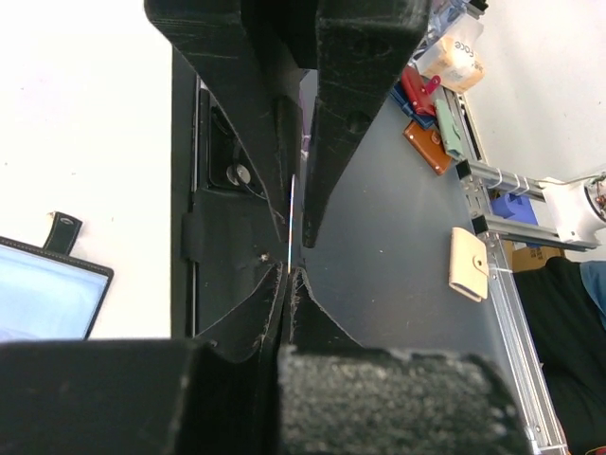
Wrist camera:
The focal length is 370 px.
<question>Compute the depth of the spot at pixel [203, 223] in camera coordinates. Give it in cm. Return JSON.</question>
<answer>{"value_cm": 41.5}</answer>
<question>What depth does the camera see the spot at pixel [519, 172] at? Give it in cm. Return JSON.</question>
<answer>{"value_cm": 214.0}</answer>
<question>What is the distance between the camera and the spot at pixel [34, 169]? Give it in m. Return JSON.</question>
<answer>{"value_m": 0.345}</answer>
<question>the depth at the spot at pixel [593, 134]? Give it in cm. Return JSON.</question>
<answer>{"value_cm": 188.4}</answer>
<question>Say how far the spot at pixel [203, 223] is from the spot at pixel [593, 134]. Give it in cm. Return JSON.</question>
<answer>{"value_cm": 223.0}</answer>
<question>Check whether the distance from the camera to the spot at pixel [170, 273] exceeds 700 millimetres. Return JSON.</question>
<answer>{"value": false}</answer>
